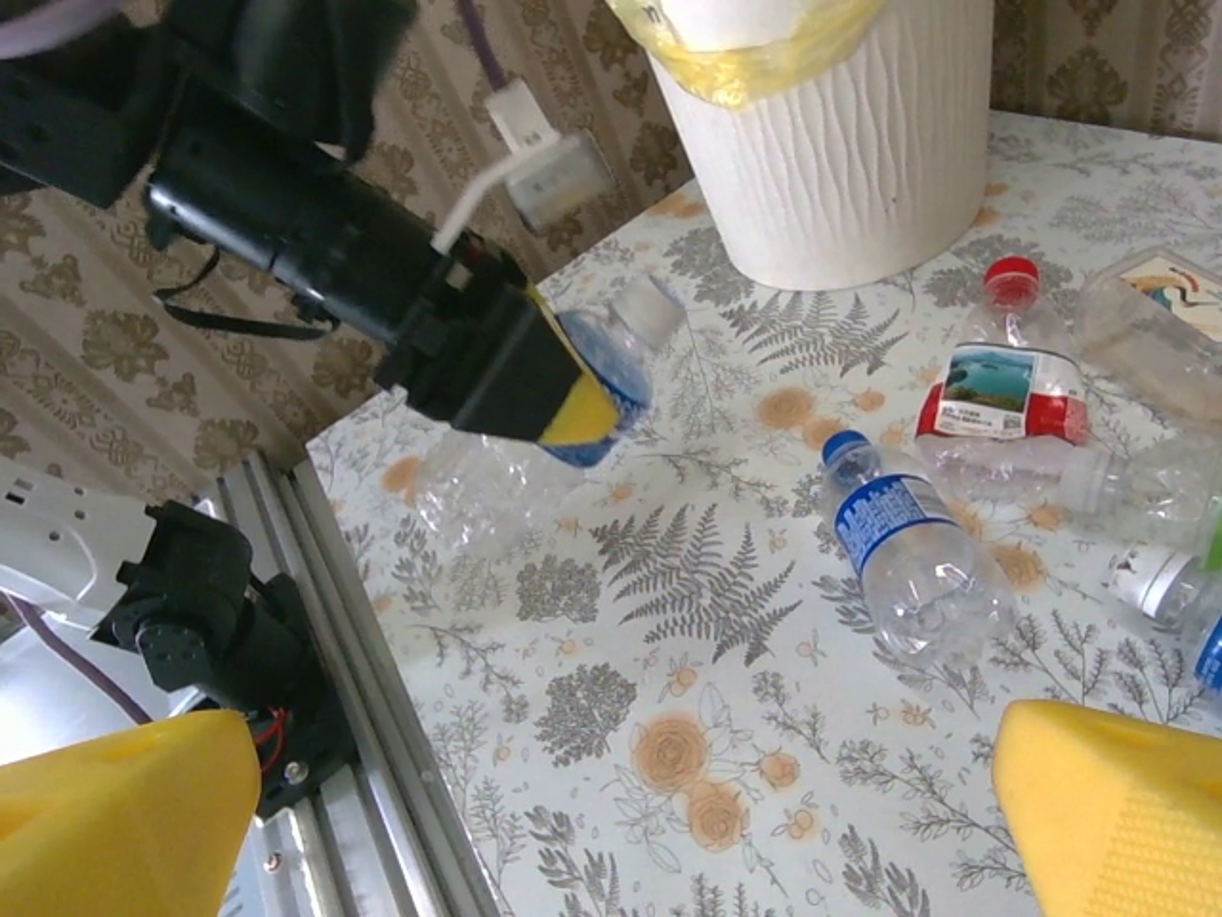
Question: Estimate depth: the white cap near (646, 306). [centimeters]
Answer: Approximately 33.4 centimeters

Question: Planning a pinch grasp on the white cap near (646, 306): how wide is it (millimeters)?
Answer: Approximately 29 millimeters

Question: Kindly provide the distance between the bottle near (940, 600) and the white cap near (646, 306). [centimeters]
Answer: Approximately 18.5 centimeters

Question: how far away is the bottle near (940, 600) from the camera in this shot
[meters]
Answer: Approximately 0.330 meters

